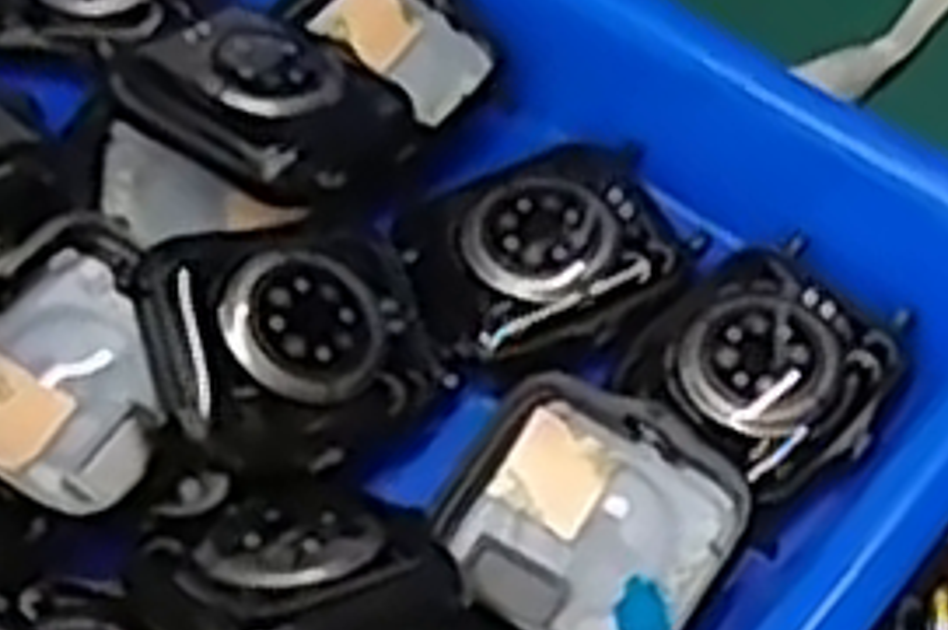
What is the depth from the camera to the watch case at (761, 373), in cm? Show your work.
Edges: (684, 293), (870, 446)
Physical size parallel to the image plane ≈ 3.7 cm
Size in pixels = √((870 - 684)² + (446 - 293)²) = 241 px
Focal length ≈ 2080 px
Depth = focal length × physical size / size in pixels = 2080 × 3.7 / 241 = 31.9 cm
